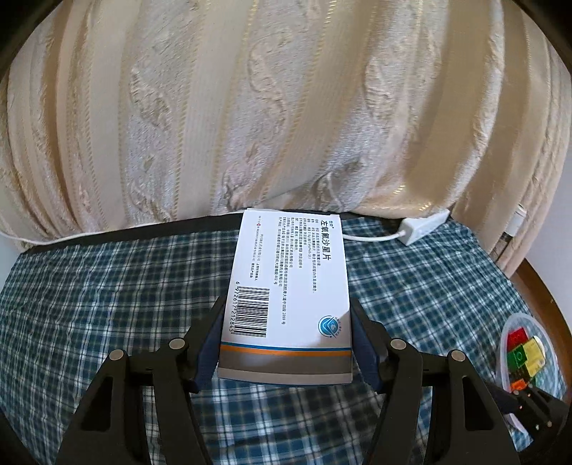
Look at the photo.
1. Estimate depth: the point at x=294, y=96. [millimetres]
267 mm
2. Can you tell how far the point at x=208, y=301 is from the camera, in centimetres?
25.5 cm
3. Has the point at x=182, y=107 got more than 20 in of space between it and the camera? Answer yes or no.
no
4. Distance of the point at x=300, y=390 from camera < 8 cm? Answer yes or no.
no
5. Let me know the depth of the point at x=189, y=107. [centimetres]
24.7 cm
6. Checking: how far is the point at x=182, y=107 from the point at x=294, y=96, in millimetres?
162 mm
